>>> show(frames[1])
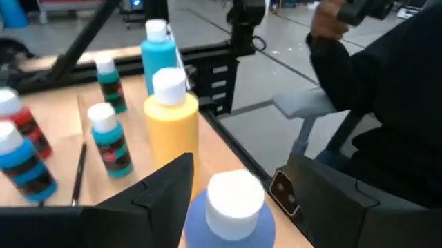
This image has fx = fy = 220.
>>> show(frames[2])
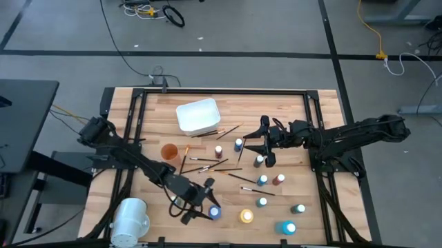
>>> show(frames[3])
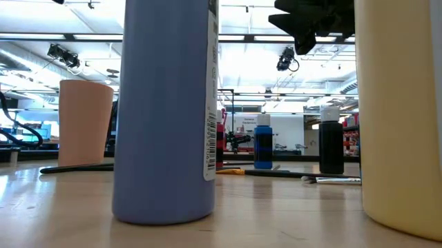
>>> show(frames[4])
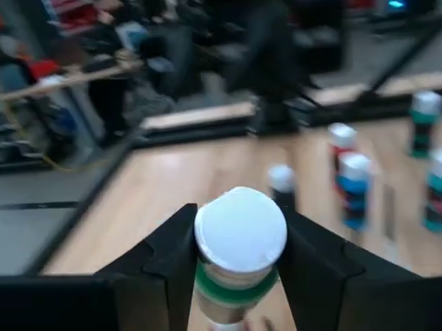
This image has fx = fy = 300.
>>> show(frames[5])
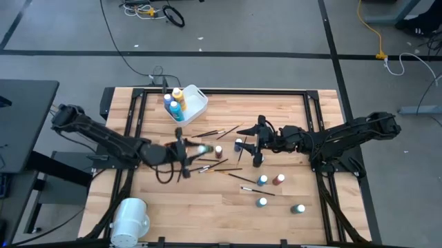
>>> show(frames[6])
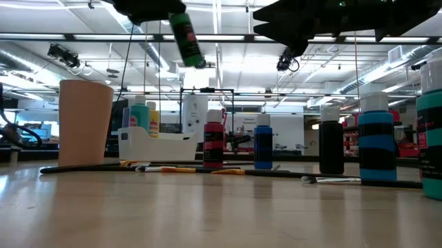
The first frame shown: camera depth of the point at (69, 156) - 12.6 inches
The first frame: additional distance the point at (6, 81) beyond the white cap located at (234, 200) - 12.4 inches
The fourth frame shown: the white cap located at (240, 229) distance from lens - 3.4 inches
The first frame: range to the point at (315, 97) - 23.5 inches
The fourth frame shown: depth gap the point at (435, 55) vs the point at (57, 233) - 86.9 inches
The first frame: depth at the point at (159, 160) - 8.8 inches
